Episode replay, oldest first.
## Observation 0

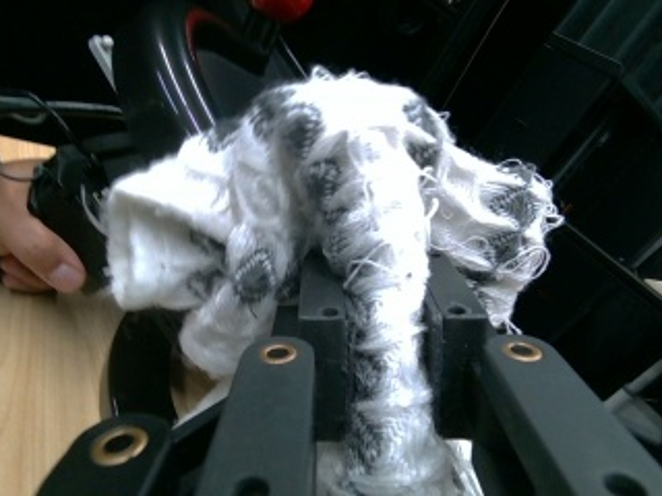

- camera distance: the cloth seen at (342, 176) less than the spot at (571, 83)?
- Yes
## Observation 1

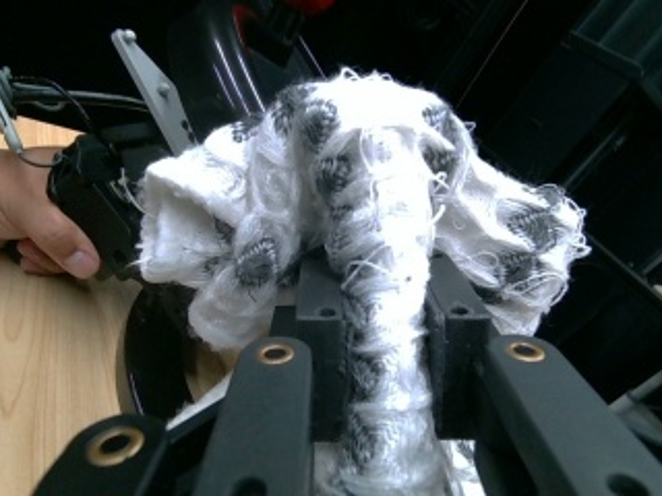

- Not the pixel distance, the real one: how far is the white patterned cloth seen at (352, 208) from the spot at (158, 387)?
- ~238 mm
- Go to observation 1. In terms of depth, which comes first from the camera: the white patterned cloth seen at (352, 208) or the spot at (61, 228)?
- The white patterned cloth seen at (352, 208)
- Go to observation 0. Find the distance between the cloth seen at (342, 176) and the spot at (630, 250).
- ~1763 mm
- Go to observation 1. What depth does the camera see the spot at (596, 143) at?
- ~1746 mm
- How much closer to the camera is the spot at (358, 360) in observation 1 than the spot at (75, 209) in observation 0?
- 157 mm
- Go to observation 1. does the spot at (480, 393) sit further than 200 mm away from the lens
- No
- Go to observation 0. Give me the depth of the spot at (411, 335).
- ~81 mm
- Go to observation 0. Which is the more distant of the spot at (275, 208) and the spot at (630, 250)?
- The spot at (630, 250)
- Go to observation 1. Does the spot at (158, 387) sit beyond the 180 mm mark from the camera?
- Yes
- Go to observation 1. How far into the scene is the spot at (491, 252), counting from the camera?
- ~107 mm
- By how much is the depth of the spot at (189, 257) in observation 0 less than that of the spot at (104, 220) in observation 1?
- 140 mm
